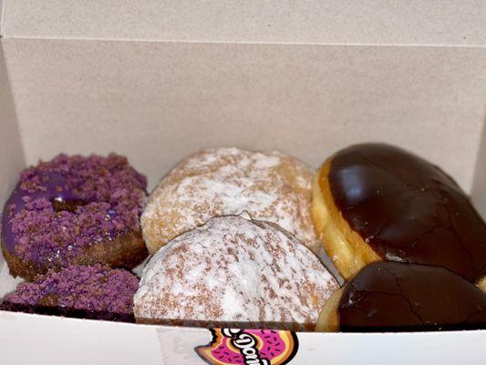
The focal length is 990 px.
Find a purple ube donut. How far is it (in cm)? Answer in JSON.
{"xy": [77, 293], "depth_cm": 49.6}
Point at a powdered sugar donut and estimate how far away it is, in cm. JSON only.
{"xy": [234, 279], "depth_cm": 47.0}
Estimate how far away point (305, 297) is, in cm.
49.8
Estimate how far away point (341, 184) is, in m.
0.534
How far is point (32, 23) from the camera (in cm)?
54.8
